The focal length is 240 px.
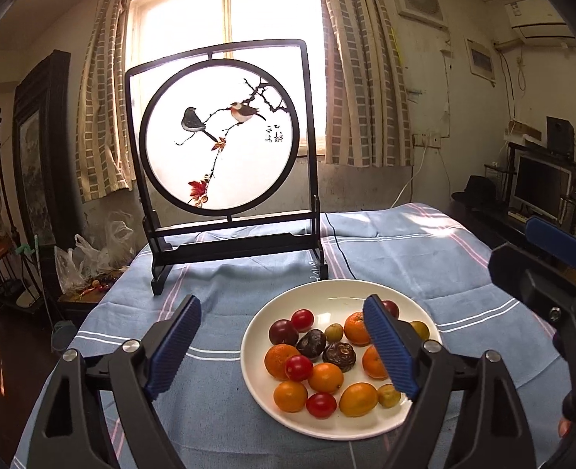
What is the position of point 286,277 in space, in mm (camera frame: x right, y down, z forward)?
(-3, 84, 460)

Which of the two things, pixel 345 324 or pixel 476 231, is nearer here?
pixel 345 324

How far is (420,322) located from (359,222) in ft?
1.380

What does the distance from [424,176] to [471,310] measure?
1.026m

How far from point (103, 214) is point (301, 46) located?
4.491 feet

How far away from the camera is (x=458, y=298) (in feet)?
1.105

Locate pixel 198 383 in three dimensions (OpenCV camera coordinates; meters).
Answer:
(-0.112, 0.189, 0.242)

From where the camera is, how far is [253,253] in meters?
0.483

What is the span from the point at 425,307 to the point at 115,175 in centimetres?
120.0

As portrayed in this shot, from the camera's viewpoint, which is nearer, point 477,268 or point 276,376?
point 276,376

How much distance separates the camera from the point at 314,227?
18.90 inches

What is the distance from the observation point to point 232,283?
44.1 cm

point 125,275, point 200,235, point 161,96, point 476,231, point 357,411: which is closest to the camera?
point 357,411

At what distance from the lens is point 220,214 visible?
1.466ft

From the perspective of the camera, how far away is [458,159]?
1093 mm

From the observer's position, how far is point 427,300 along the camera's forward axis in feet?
1.152

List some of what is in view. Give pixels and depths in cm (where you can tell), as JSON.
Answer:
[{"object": "black-framed round bird screen", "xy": [223, 144], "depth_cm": 39.8}, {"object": "white plate", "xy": [337, 430], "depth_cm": 17.4}, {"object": "thin cable", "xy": [345, 260]}, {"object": "monitor", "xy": [539, 185]}]

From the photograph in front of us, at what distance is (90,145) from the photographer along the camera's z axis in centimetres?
76.7
